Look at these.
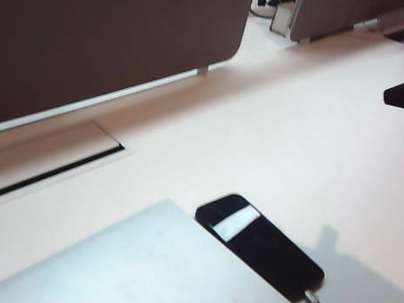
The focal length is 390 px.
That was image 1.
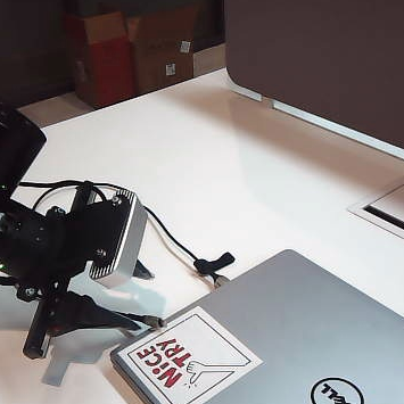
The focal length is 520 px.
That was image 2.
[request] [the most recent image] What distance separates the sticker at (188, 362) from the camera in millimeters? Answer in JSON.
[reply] {"value_mm": 442}
